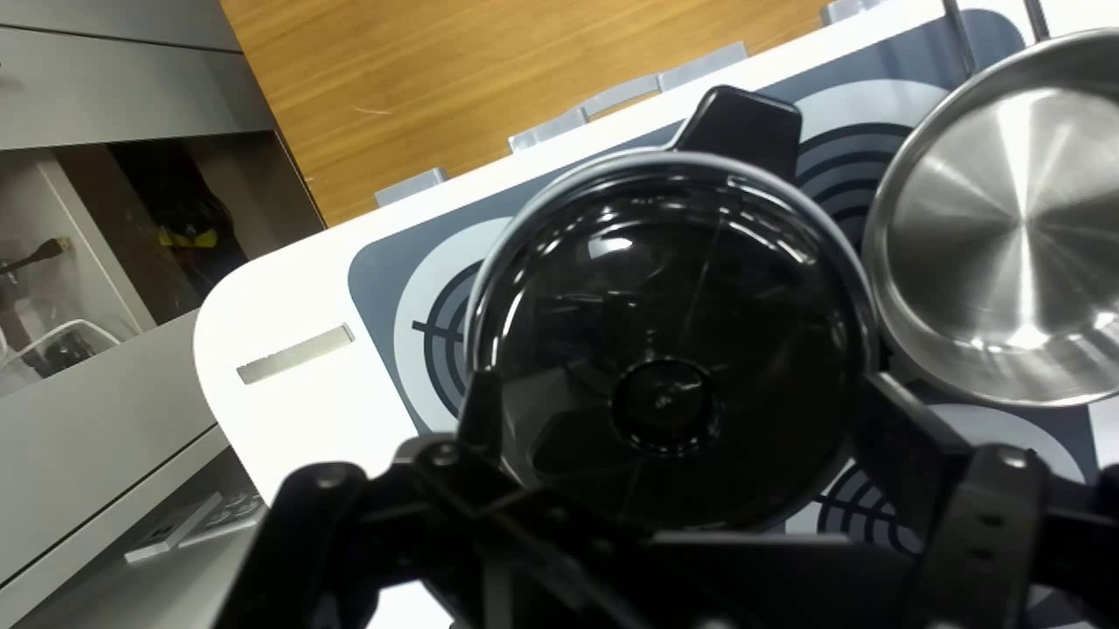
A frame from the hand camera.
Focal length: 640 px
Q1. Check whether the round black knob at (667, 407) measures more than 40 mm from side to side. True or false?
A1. false

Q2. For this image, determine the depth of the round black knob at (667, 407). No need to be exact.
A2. 0.17 m

